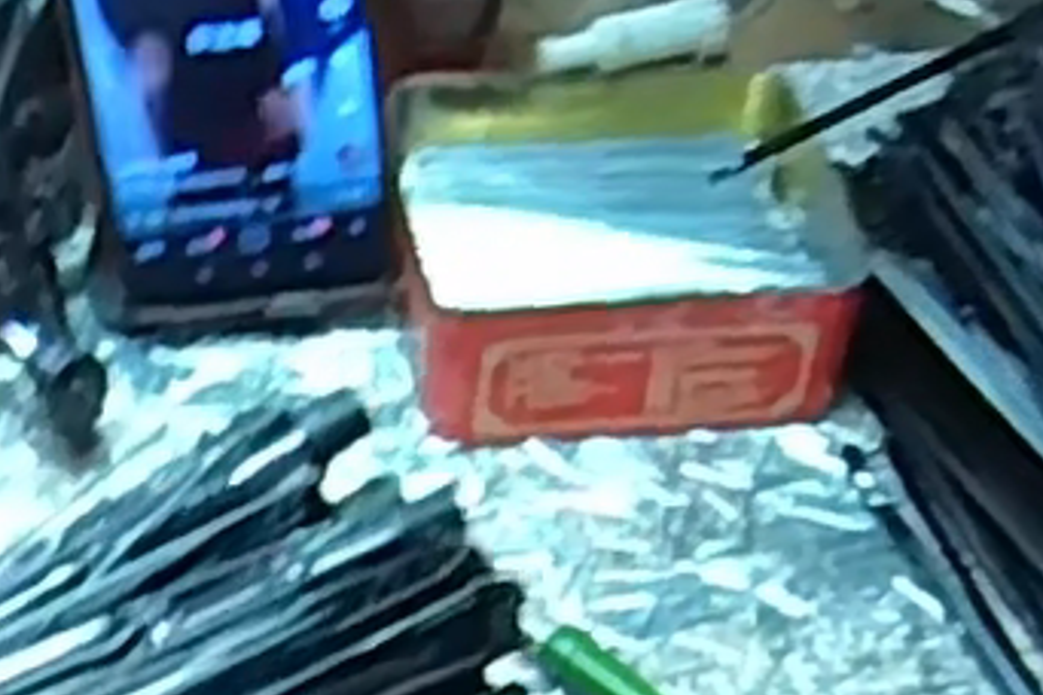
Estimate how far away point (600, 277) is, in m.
0.515
